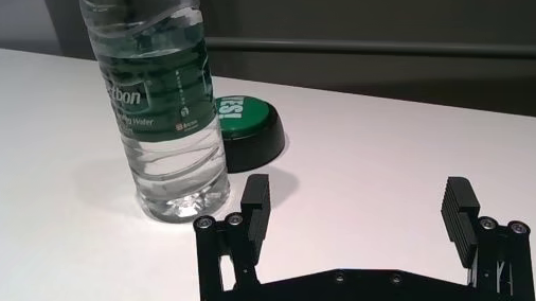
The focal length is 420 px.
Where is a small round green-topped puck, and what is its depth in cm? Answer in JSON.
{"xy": [253, 134], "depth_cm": 33.2}
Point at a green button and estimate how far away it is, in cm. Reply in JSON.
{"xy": [244, 114], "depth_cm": 33.9}
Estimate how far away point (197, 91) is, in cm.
24.3
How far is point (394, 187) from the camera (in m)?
0.31
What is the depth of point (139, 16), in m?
0.21
